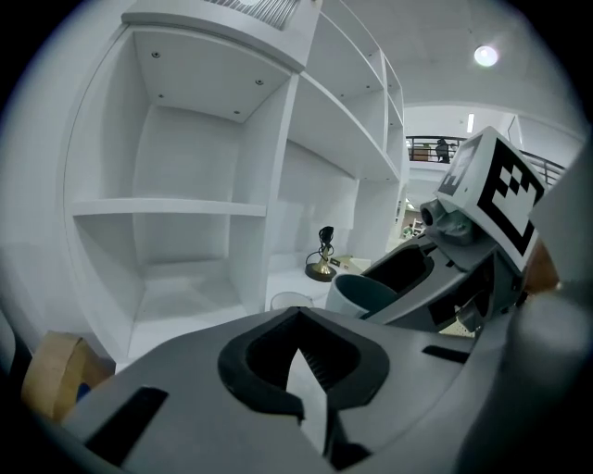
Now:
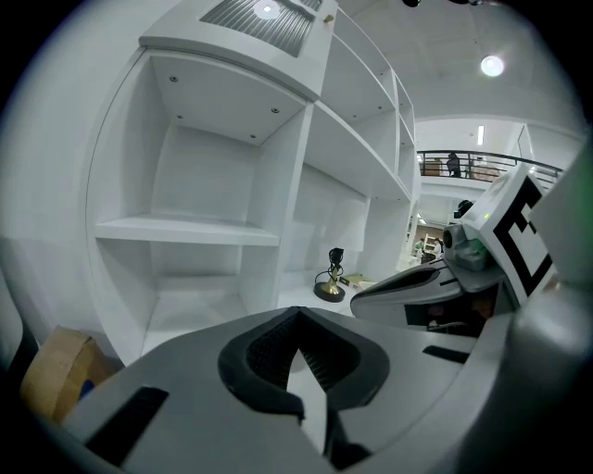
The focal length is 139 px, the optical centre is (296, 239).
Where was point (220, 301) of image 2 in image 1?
[210, 286]
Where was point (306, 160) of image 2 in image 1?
[291, 136]
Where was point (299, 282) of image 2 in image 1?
[290, 264]
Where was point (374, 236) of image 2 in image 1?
[363, 217]
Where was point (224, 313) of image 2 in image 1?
[214, 298]
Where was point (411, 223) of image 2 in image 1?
[400, 208]
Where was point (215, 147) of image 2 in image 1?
[197, 126]
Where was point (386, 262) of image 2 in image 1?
[376, 242]
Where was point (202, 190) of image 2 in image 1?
[184, 171]
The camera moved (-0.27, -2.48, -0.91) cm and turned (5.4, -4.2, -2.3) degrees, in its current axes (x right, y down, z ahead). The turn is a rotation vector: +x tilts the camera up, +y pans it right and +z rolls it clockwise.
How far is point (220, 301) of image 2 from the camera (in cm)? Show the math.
Match in image 1: (210, 286)
Lens distortion: too large to triangulate
Depth ≈ 36.9 cm
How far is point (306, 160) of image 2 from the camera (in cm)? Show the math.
Match in image 1: (291, 136)
Lens distortion: too large to triangulate
Depth ≈ 46.1 cm
